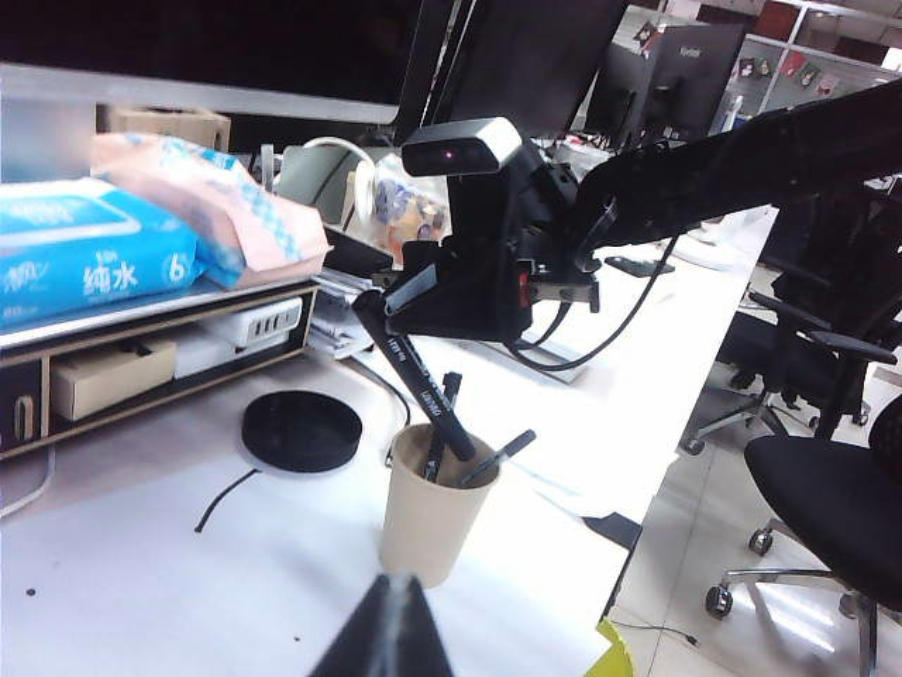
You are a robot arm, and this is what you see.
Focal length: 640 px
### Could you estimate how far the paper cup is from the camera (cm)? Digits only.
40.0

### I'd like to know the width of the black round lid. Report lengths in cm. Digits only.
9.9

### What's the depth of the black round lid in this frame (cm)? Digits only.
55.2

